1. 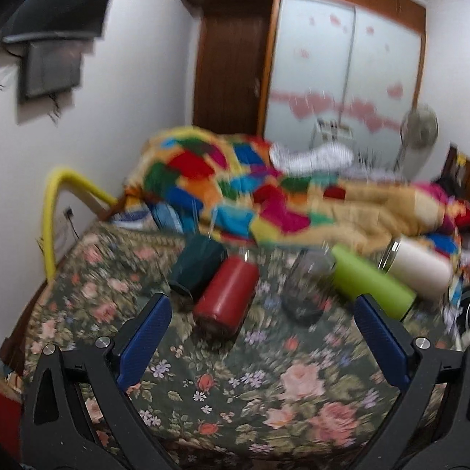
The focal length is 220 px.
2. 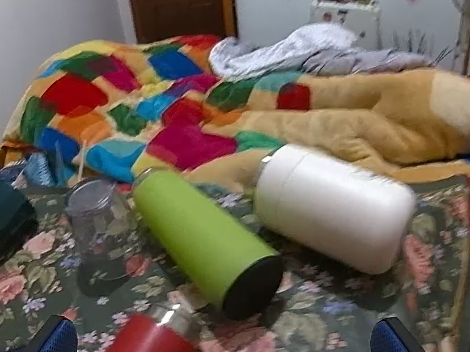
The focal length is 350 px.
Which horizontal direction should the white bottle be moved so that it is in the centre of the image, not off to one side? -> Left
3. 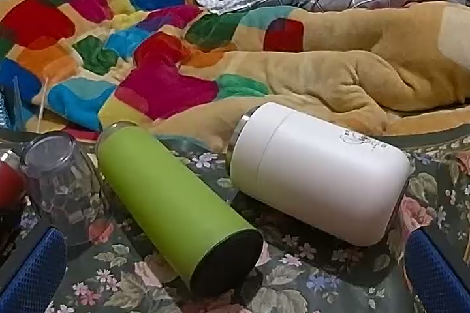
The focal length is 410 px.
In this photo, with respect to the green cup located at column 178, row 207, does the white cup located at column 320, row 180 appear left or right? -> Right
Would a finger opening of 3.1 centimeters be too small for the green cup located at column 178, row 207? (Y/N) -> Y
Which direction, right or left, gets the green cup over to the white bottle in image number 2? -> Right
